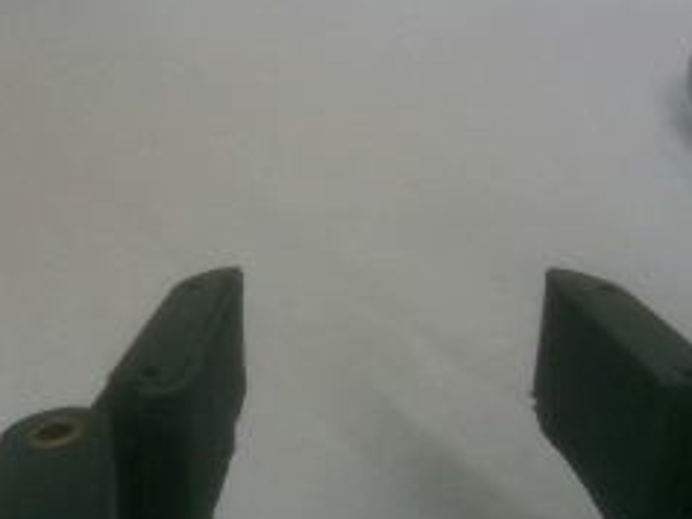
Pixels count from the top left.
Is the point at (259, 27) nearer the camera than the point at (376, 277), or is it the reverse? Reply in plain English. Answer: Of the point at (259, 27) and the point at (376, 277), the one in front from the camera's view is the point at (376, 277).
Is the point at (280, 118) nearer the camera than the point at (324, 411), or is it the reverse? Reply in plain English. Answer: Of the point at (280, 118) and the point at (324, 411), the one in front from the camera's view is the point at (324, 411).
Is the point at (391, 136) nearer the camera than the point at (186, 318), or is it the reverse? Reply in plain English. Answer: Of the point at (391, 136) and the point at (186, 318), the one in front from the camera's view is the point at (186, 318).
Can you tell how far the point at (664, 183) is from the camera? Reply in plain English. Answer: The camera's distance to the point at (664, 183) comes out to 0.196 m.
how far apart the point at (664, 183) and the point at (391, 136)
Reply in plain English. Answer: From the point at (664, 183) to the point at (391, 136) it is 0.086 m.
